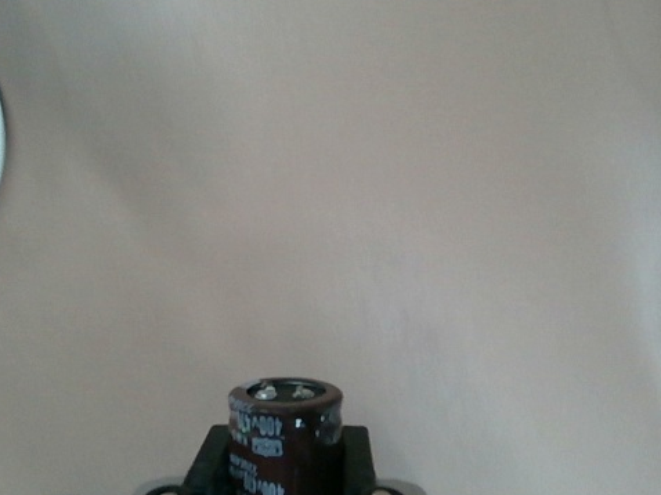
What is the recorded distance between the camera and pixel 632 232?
34.4 centimetres

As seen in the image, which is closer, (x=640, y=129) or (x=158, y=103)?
(x=158, y=103)

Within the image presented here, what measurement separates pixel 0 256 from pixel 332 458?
25.3 centimetres

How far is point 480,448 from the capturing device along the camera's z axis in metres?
0.363

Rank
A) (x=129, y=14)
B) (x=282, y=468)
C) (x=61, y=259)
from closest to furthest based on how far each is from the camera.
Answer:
(x=282, y=468) → (x=129, y=14) → (x=61, y=259)

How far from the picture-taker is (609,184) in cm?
33.5

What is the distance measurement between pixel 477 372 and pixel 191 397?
0.185 metres

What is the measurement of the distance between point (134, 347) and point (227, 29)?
0.190 m

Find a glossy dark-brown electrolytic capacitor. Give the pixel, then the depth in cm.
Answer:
(282, 481), 12.8 cm

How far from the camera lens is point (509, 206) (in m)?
0.329

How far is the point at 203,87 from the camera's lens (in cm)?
29.4

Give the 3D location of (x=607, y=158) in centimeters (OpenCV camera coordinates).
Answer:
(16.9, -5.4, 33.1)

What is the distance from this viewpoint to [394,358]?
341 millimetres

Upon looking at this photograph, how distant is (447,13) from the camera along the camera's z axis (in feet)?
0.990

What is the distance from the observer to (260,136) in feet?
0.993

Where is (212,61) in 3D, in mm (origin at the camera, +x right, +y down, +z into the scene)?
(-64, -100, 291)

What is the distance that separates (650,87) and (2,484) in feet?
1.536

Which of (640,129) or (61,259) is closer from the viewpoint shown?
(61,259)
